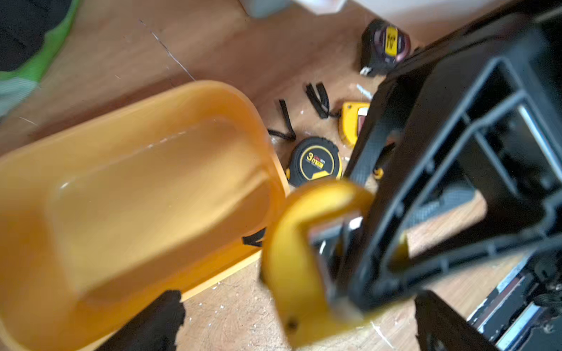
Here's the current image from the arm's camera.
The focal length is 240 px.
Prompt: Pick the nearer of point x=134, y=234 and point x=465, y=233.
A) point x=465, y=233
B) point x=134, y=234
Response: A

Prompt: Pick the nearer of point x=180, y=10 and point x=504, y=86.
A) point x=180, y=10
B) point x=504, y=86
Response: B

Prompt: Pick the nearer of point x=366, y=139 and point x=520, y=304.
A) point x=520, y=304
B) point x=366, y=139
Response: B

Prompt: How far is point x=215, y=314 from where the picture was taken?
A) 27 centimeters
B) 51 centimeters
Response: A

